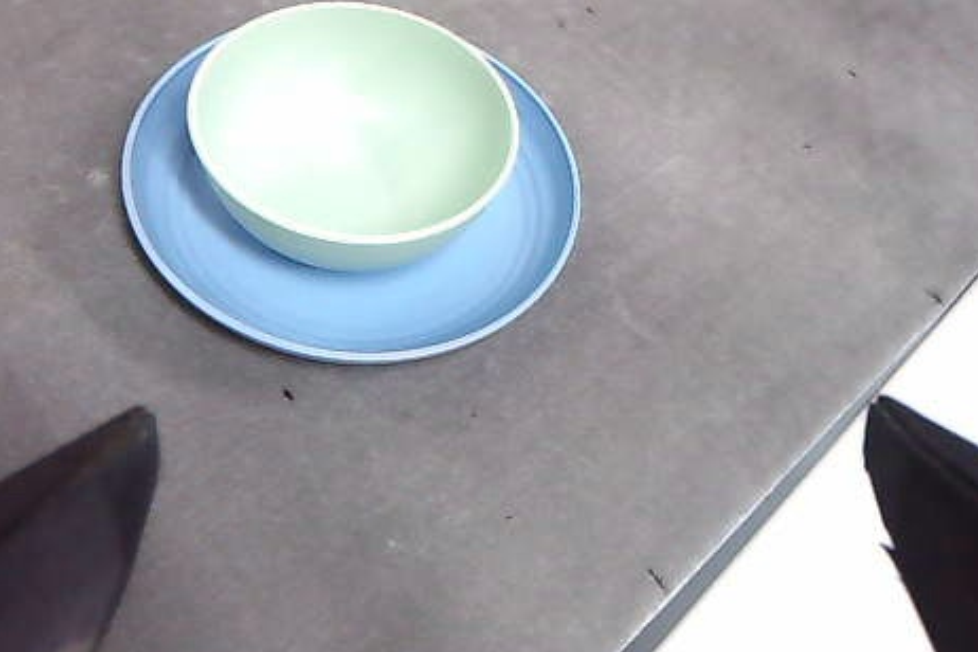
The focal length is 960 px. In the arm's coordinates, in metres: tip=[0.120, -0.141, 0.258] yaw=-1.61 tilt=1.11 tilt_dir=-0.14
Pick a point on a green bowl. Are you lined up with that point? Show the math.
Green bowl: pixel (356, 132)
Going straight down, the gripper lands: below the picture
Error right in the picture ≈ -0.038 m
Error up in the picture ≈ 0.281 m
Picture right, in the arm's axes = (cos(yaw), sin(yaw)) = (cos(-1.61), sin(-1.61)) = (-0.039, -0.999)
Picture up, in the arm's axes = (-sin(yaw), cos(yaw)) = (0.999, -0.039)
Move = error right × picture right + error up × picture up = -0.038 × (-0.039, -0.999) + 0.281 × (0.999, -0.039) = (0.282, 0.027) m
Goal = tip + move = (0.120, -0.141) + (0.282, 0.027) = (0.402, -0.114) m
Distance to move = √(0.282² + 0.027²) = 0.283 m
Lined up (within 0.02 m)? 0.283 ≥ 0.02, so no
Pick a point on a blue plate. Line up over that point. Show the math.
Blue plate: pixel (437, 303)
Going straight down, the gripper lands: below the picture
Error right in the picture ≈ 0.007 m
Error up in the picture ≈ 0.185 m
Picture right, in the arm's axes = (cos(yaw), sin(yaw)) = (cos(-1.61), sin(-1.61)) = (-0.039, -0.999)
Picture up, in the arm's axes = (-sin(yaw), cos(yaw)) = (0.999, -0.039)
Move = error right × picture right + error up × picture up = 0.007 × (-0.039, -0.999) + 0.185 × (0.999, -0.039) = (0.185, -0.014) m
Goal = tip + move = (0.120, -0.141) + (0.185, -0.014) = (0.305, -0.155) m
Distance to move = √(0.185² + (-0.014)²) = 0.186 m
Already lined up (within 0.02 m)? 0.186 ≥ 0.02, so no
